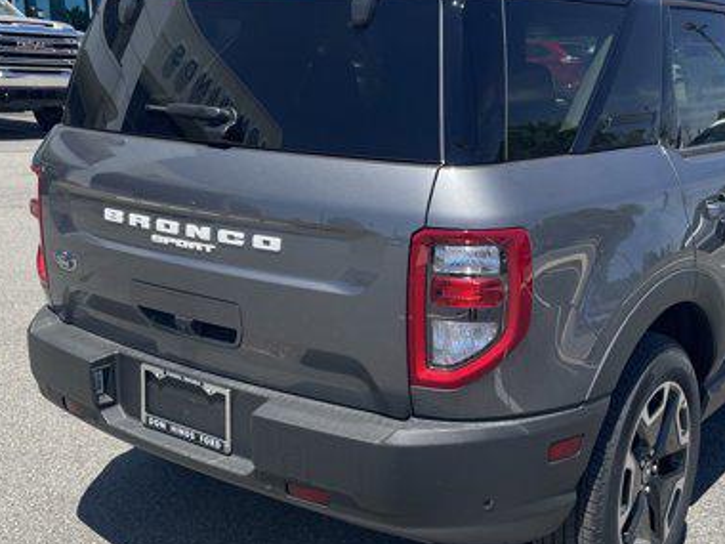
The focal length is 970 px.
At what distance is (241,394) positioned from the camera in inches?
101

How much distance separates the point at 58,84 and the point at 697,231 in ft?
37.7

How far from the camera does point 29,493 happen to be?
11.7ft

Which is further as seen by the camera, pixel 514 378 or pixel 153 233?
pixel 153 233

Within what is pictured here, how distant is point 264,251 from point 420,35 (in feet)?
2.16

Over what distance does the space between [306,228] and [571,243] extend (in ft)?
2.13

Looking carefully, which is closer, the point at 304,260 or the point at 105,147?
the point at 304,260

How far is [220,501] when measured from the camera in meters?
3.49

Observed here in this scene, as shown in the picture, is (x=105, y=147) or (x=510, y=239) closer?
(x=510, y=239)

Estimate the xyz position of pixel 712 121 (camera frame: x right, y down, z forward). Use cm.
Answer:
(120, -52, 324)

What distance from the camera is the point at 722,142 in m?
3.26

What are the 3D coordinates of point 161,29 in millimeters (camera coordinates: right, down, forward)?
(-588, -712, 2892)

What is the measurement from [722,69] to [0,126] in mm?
14193

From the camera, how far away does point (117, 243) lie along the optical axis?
9.40ft

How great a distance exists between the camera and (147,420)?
282cm

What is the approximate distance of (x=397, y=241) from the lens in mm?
2234

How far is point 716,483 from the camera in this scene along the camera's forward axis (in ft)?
11.7

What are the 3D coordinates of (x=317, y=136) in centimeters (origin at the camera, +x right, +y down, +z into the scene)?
(-11, -34, 244)

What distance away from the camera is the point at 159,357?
280 centimetres

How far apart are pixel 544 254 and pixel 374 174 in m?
0.45

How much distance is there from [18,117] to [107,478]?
15.6m
